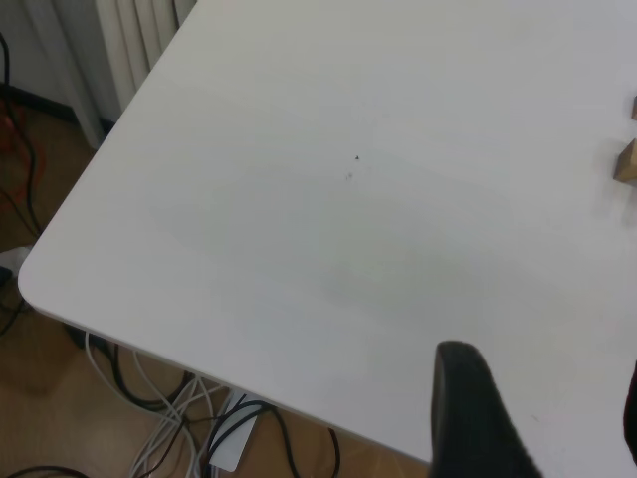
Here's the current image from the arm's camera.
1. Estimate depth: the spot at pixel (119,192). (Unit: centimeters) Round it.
56 cm
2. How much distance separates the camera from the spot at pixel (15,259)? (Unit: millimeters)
1669 mm
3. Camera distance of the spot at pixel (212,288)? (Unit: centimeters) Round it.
52 cm
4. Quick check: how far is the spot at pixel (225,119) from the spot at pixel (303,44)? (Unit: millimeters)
126 mm
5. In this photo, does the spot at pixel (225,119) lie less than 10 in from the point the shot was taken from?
no
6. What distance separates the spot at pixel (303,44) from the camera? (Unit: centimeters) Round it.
65 cm
